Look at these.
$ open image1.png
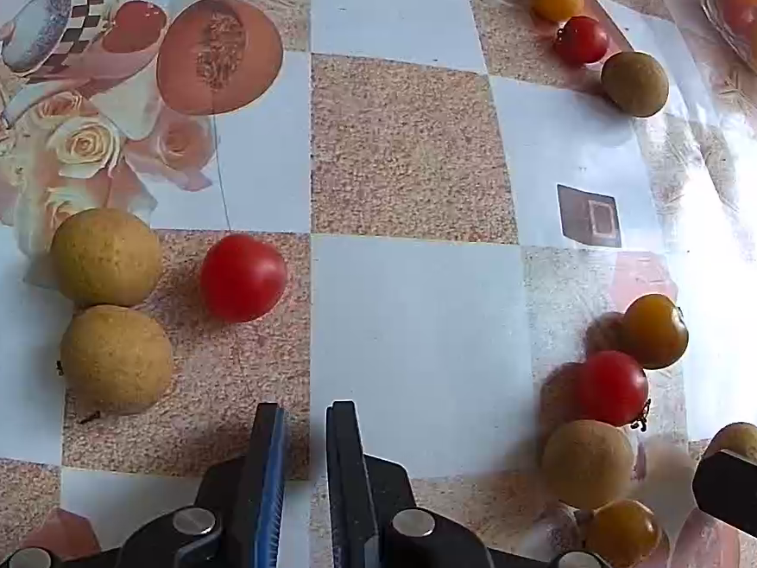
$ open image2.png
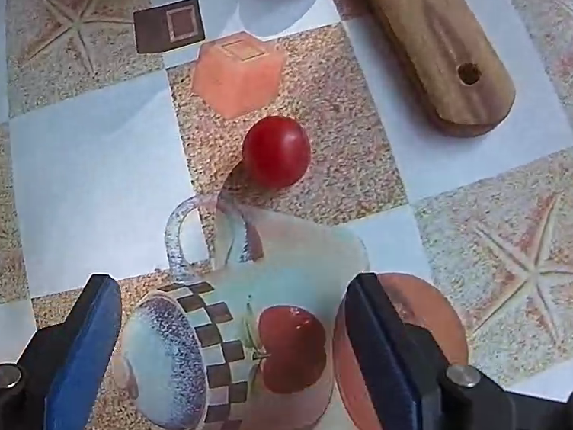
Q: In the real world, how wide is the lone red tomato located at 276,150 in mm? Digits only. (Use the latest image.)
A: 19
